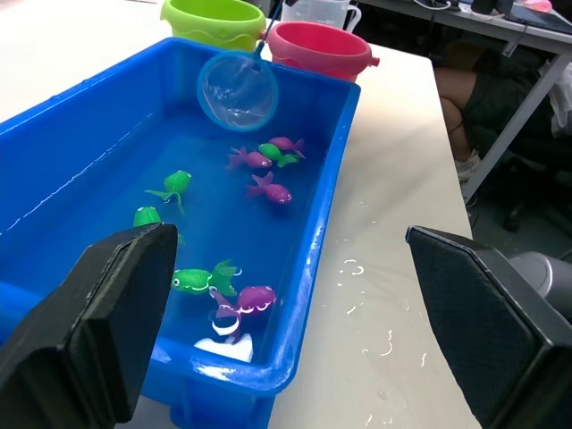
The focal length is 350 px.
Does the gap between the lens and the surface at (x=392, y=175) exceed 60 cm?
No.
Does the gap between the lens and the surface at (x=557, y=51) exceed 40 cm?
Yes.
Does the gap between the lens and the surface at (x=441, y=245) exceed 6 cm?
Yes.
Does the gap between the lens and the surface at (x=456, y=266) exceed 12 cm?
No.
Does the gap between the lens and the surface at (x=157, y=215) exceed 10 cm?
Yes.
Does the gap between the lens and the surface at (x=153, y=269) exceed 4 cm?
Yes.
